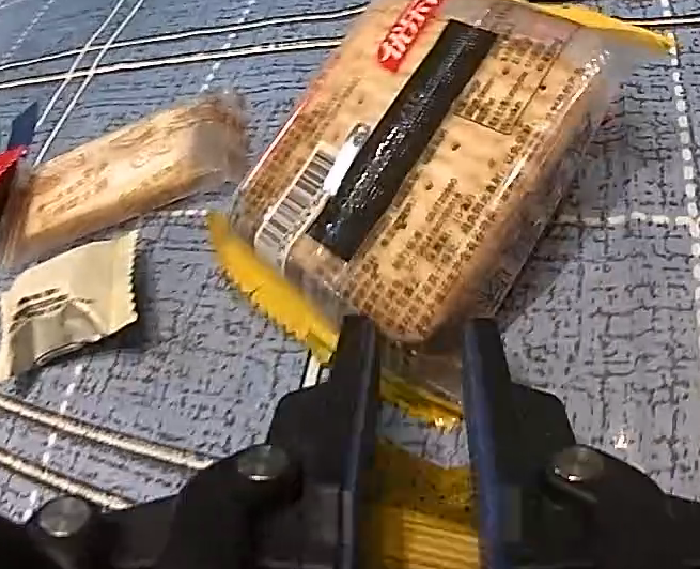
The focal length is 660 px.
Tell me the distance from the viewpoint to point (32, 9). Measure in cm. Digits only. 32.7
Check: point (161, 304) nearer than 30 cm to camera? yes
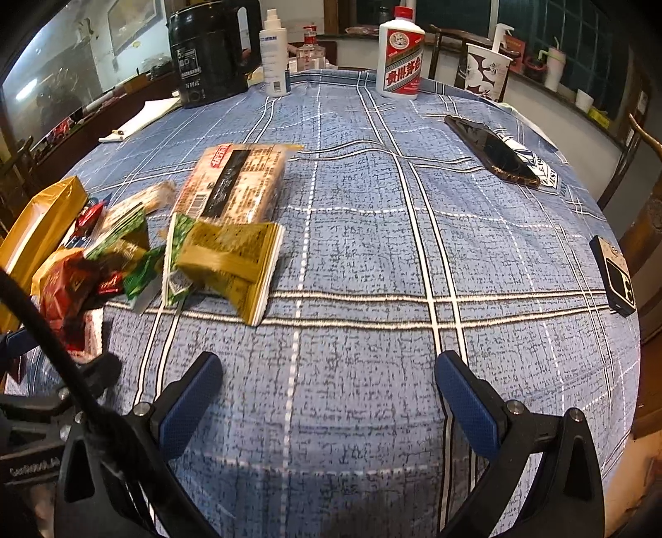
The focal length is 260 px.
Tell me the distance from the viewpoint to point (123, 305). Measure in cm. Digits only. 12.8
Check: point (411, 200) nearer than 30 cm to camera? yes
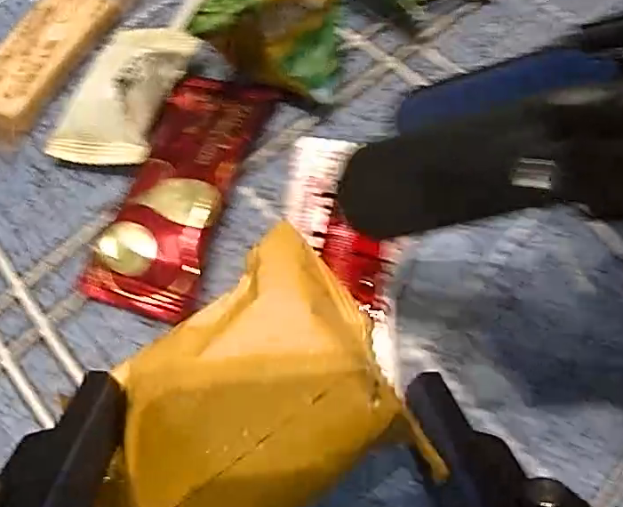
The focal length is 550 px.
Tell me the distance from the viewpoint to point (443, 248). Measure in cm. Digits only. 15.0
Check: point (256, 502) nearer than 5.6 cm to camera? no
